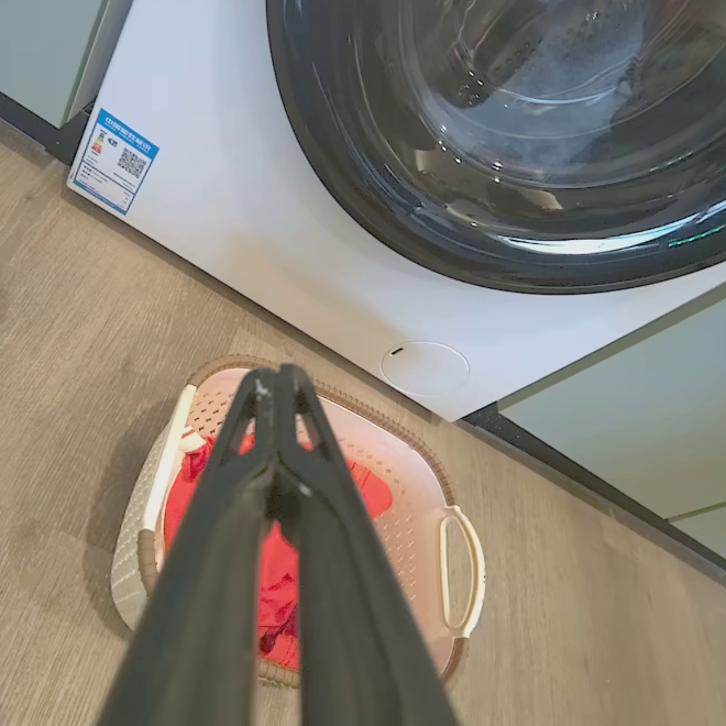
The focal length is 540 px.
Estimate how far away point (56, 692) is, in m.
0.39
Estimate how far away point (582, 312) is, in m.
0.57
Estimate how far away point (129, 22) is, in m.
0.46
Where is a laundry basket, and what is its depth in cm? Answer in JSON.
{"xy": [411, 526], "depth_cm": 52.6}
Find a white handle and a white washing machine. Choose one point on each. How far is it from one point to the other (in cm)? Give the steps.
White handle: pixel (465, 625), depth ~ 43.4 cm
White washing machine: pixel (471, 139), depth ~ 47.1 cm
Gap in the image plane ~ 40.9 cm
Depth gap = 47.1 - 43.4 = 3.7 cm
Straight-line distance = sqrt(gap in the image plane**2 + depth gap**2) = sqrt(40.9**2 + 3.7**2) = 41.1 cm
